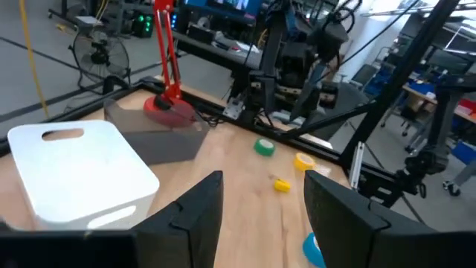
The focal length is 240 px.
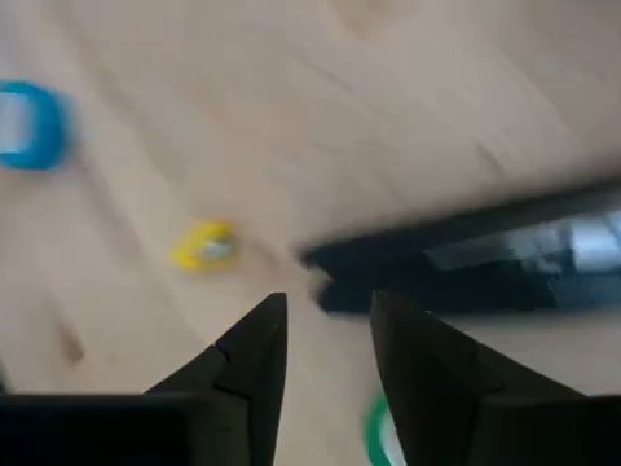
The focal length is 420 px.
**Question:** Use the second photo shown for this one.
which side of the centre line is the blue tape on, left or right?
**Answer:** Left

